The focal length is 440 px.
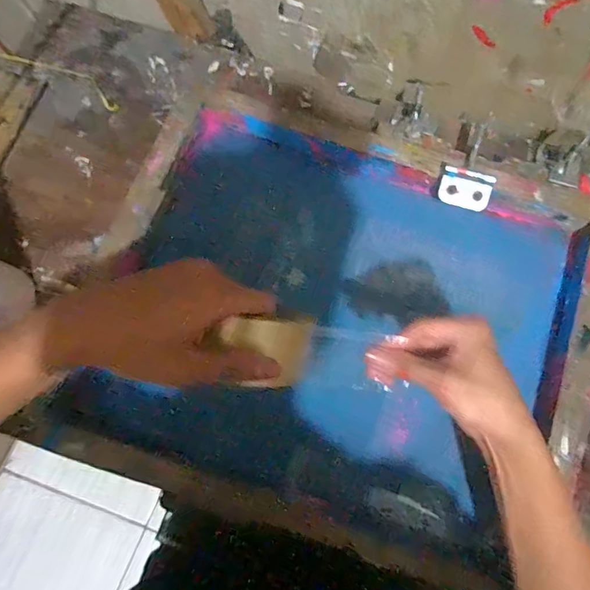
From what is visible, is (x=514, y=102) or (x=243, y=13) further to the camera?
(x=243, y=13)

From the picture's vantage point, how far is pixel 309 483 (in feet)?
1.518

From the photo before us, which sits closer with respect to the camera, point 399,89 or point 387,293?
point 387,293

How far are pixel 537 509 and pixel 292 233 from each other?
395mm

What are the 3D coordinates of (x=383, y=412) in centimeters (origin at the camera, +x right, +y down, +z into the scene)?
(10.3, 13.5, 47.9)

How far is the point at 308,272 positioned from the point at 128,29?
448 millimetres

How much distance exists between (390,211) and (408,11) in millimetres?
234

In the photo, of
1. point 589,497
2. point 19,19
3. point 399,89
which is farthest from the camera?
point 19,19

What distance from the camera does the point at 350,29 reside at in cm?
58.8

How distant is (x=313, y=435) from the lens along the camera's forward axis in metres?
0.481

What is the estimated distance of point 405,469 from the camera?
459 mm

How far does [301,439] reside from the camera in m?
0.478

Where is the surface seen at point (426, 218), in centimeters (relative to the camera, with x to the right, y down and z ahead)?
(17.1, -9.6, 54.6)

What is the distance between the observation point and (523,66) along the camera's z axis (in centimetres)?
51.7

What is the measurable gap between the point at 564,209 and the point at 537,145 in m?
0.109

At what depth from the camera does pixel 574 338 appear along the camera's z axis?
0.444 m

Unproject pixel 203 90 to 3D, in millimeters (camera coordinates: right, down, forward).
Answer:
(-107, -251, 574)

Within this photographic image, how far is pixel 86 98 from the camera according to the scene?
64.4 centimetres

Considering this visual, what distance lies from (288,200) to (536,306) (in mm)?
336

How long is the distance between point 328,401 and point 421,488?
13.8 centimetres

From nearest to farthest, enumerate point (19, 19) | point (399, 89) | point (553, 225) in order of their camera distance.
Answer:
point (553, 225), point (399, 89), point (19, 19)

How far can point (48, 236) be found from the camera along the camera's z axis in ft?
1.951
